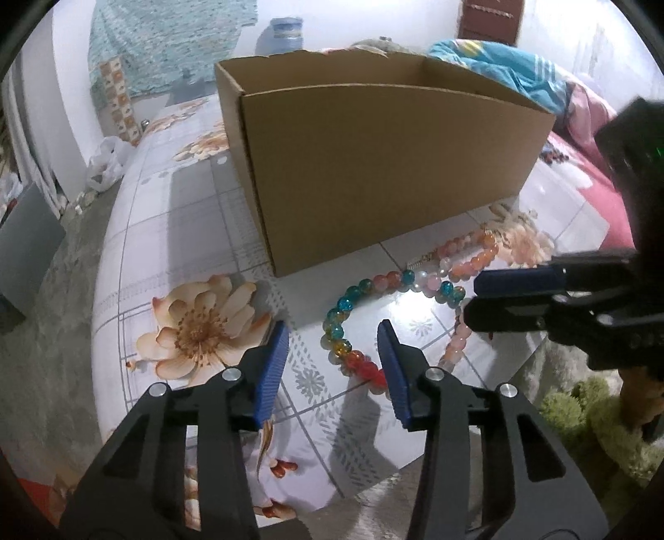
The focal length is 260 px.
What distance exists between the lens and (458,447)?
4.4cm

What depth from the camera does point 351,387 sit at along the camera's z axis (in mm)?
123

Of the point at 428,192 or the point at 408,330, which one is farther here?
the point at 428,192

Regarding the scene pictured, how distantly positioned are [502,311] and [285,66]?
32.2cm

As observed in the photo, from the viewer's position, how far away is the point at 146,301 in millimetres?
142

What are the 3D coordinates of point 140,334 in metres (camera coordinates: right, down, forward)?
(-0.126, 0.046, 0.126)

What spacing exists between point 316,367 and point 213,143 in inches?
12.16

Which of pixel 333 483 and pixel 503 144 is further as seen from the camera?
pixel 503 144

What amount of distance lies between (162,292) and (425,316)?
0.177 metres

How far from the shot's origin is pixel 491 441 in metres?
0.051

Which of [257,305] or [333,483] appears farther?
[257,305]

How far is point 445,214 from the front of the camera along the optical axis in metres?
0.200

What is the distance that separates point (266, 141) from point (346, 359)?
0.372ft

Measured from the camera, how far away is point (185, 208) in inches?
8.00

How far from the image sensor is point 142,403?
5.4cm

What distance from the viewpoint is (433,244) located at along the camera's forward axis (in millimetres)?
187

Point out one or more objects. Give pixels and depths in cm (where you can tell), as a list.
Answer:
- flowered tabletop (186, 216): 19.6 cm
- shaggy green rug (581, 420)
- blue jar (286, 33)
- open cardboard box (373, 165): 12.9 cm

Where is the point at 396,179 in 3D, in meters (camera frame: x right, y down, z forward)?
(0.038, -0.051, 0.145)
